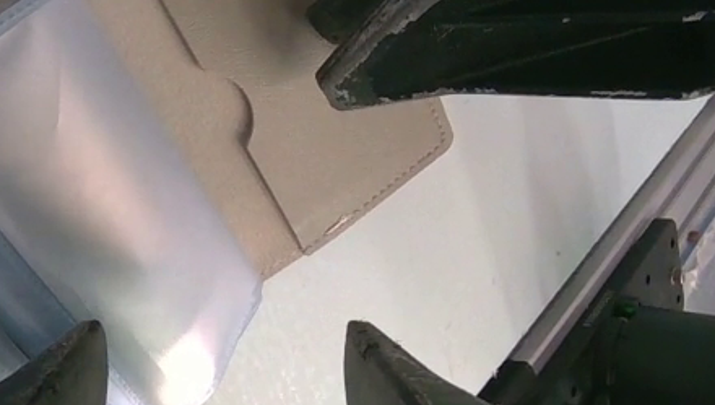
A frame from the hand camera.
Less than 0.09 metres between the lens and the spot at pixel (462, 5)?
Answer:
no
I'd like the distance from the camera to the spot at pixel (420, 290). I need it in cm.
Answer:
Around 27.2 centimetres.
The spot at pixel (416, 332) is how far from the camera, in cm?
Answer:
Somewhere near 27.2 centimetres.
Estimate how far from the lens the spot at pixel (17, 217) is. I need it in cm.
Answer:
The spot at pixel (17, 217) sits about 12.7 centimetres away.
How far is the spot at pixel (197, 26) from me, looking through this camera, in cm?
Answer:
Roughly 16.7 centimetres.
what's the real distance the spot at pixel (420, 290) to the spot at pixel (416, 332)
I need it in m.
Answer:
approx 0.016 metres
